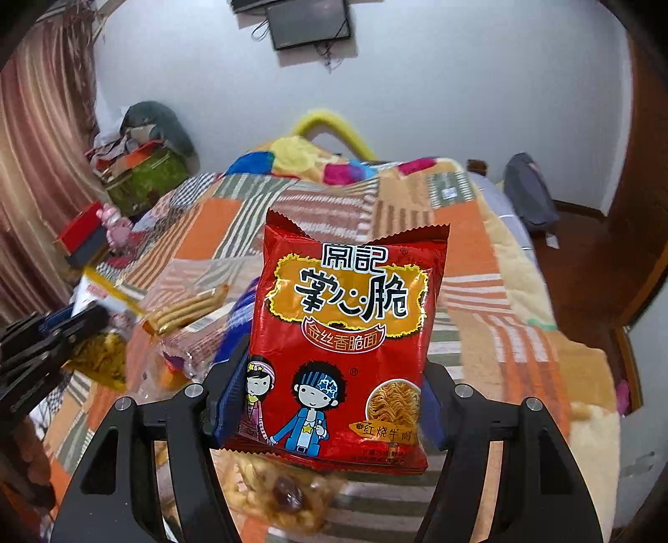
[INFO] shallower of the spot at pixel (136, 145) and the spot at pixel (275, 418): spot at pixel (275, 418)
[INFO] range the red noodle packet at (346, 347) to the spot at pixel (349, 89) (meters): 1.39
[INFO] measured depth of the spot at pixel (388, 270) (meters): 0.10
[INFO] the red noodle packet at (346, 347) z-depth (meters): 0.09
[INFO] farther one between the spot at pixel (391, 195) and the spot at pixel (349, 89): spot at pixel (349, 89)
